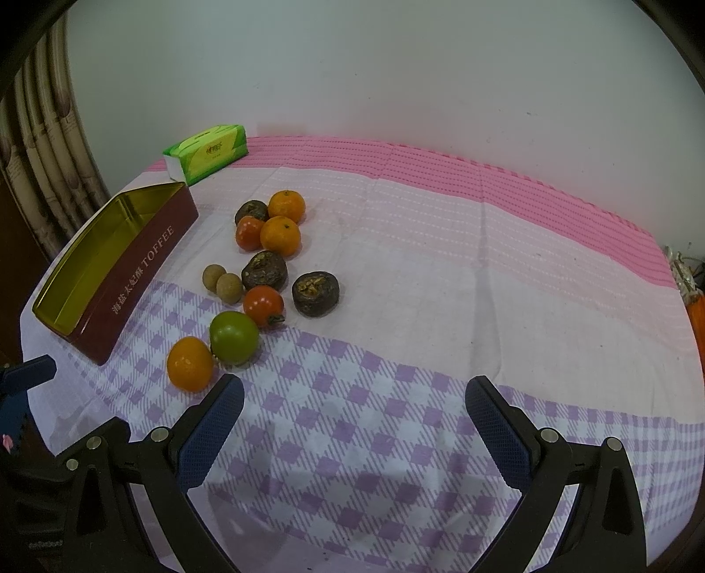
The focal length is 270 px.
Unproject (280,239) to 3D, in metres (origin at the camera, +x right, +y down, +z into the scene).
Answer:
(-0.065, -0.051, 0.229)

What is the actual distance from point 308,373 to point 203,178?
0.389 metres

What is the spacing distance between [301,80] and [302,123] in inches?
3.61

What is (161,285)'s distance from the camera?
230 mm

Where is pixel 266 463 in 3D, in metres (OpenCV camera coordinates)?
(-0.054, 0.102, 0.140)

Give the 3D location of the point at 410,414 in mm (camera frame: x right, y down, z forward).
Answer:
(37, 74, 161)

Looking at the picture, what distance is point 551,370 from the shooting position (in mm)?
174

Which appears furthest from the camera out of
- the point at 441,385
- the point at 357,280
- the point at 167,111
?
the point at 167,111

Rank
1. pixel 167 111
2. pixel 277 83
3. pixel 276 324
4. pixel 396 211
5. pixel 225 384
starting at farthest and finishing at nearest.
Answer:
1. pixel 167 111
2. pixel 277 83
3. pixel 396 211
4. pixel 276 324
5. pixel 225 384

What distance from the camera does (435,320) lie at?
0.206 metres

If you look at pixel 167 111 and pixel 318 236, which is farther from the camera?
pixel 167 111

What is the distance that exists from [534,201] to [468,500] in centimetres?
40.1

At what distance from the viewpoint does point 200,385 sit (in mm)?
156

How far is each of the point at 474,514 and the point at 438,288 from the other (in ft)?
0.592

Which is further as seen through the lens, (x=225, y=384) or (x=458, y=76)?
(x=458, y=76)

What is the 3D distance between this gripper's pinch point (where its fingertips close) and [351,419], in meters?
0.050

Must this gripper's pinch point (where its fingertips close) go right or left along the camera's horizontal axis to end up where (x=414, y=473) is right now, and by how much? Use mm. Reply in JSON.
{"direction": "right", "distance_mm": 35}

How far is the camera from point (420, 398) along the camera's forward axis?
0.168 m

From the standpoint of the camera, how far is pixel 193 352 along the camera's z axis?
15.8 centimetres

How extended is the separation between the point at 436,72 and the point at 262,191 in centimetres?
33.3

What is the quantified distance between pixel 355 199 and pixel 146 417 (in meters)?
0.308

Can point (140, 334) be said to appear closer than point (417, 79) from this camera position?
Yes

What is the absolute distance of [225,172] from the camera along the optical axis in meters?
0.381

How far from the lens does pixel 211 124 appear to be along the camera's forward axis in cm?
47.6

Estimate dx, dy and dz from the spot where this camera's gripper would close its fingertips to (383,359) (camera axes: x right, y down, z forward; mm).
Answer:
(19, 6, 57)

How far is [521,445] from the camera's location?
0.061 meters

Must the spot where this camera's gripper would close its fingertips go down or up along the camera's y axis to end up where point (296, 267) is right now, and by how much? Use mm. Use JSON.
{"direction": "up", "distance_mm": 64}
